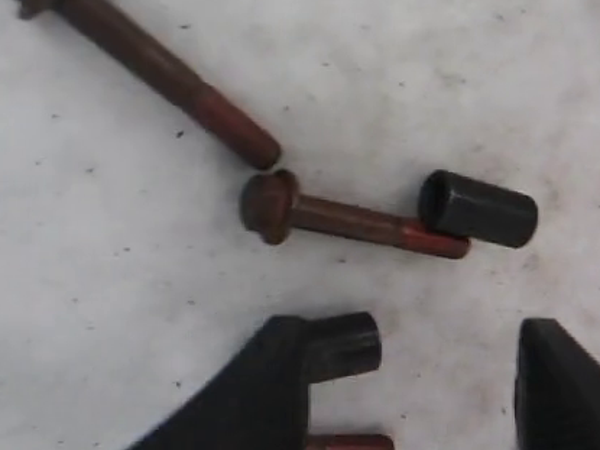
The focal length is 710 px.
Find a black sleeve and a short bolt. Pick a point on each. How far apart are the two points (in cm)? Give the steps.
Black sleeve: at (477, 209), depth: about 21.0 cm
Short bolt: at (347, 447), depth: about 22.8 cm
Gap across the image: about 8.7 cm
Depth gap = 22.8 - 21.0 = 1.8 cm
Straight-line distance = sqrt(gap across the image^2 + depth gap^2) = sqrt(8.7^2 + 1.8^2) = 8.9 cm
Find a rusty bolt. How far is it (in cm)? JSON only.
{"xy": [346, 217], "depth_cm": 19.9}
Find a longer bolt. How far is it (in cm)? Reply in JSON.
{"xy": [135, 54], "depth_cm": 16.4}
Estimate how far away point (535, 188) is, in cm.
23.5
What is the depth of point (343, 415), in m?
0.233
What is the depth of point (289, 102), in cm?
19.1
